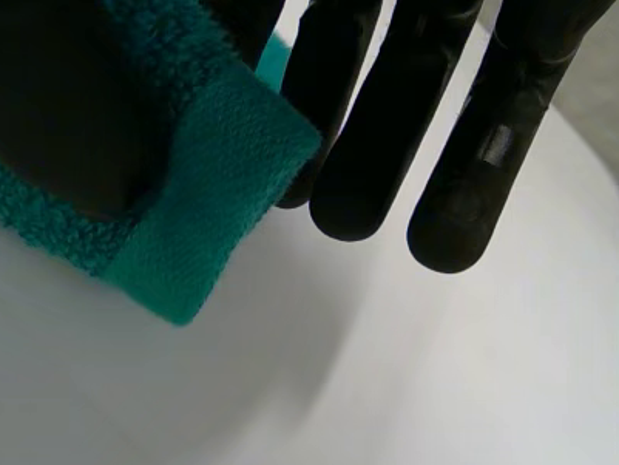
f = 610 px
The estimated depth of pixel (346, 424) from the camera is 7 inches.
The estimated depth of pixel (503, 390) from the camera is 9 inches.
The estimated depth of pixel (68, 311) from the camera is 5 inches.
